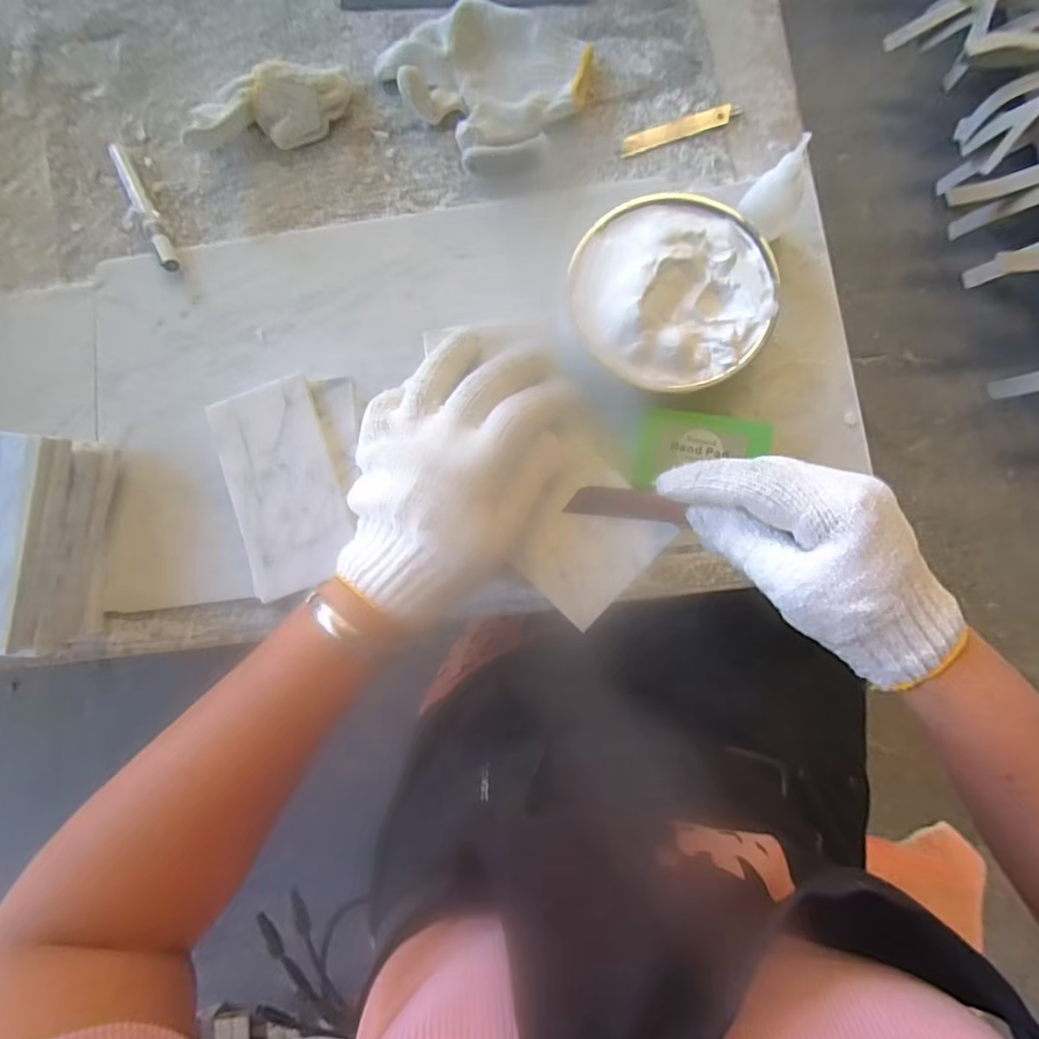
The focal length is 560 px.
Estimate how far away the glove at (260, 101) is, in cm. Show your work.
Endpoints: (192, 109), (348, 111)
Real span ≈ 13.2 cm
Apparent span = sqrt((348 - 192)^2 + (111 - 109)^2) = 156 px
Distance = focal length * real span / apparent span = 560 * 13.2 / 156 = 47.4 cm
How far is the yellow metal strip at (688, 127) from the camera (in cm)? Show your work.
Endpoints: (620, 150), (741, 111)
Real span ≈ 10.7 cm
Apparent span = sqrt((741 - 620)^2 + (150 - 111)^2) = 127 px
Distance = focal length * real span / apparent span = 560 * 10.7 / 127 = 47.2 cm
